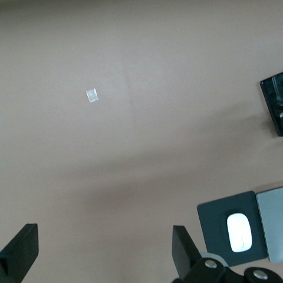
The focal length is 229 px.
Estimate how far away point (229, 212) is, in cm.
62.3
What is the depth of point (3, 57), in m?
0.578
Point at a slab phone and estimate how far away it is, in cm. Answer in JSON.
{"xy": [282, 102], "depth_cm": 58.2}
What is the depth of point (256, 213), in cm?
62.3
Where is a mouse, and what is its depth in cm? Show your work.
Position in the image: (239, 231)
Endpoints: (229, 234), (251, 230)
Apparent size = √((251 − 229)² + (234 − 230)²) = 22 px
True size ≈ 6.0 cm
Distance from the camera = focal length × true size ÷ apparent size = 229 × 6.0 ÷ 22 = 62.5 cm
